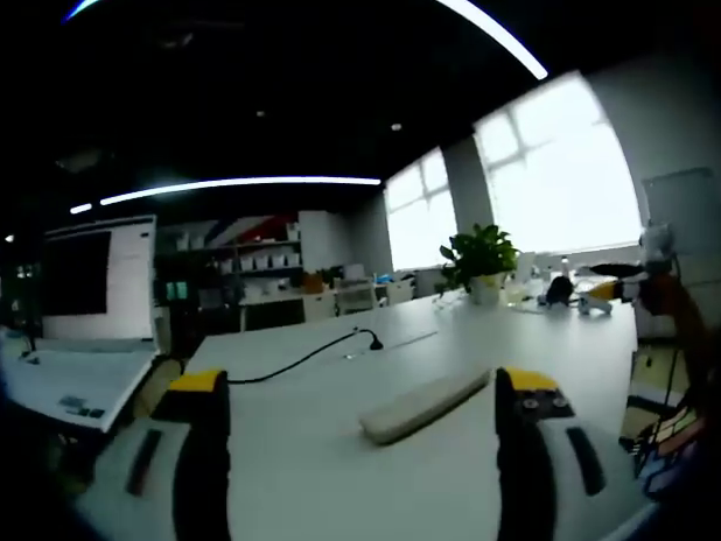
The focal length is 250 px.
1. Range to the long pale flat case at pixel (425, 405)?
0.287 m
2. I'd like to know the distance between the surface at (403, 388) and the potted plant at pixel (478, 262).
0.808 m
3. Work out how far the white desk at pixel (334, 454) is from the camera's viewpoint.
0.234 m
4. what is distance of the surface at (394, 224) to the camera
4.424 m
5. is the surface at (403, 388) further away than 0.81 m from cam
(yes/no)
no
6. How much more remote from the camera is the surface at (495, 281) than the surface at (275, 409)?
0.575 m
